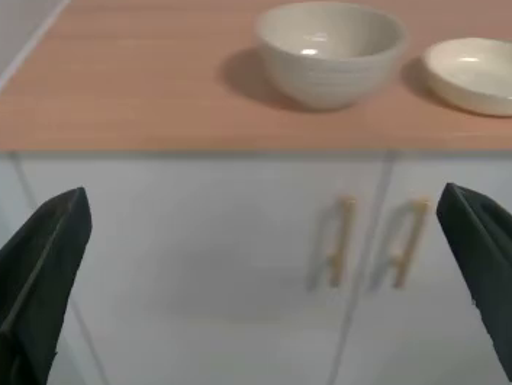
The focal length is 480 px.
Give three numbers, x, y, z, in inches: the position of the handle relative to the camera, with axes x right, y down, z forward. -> (8.2, 1.8, 22.9)
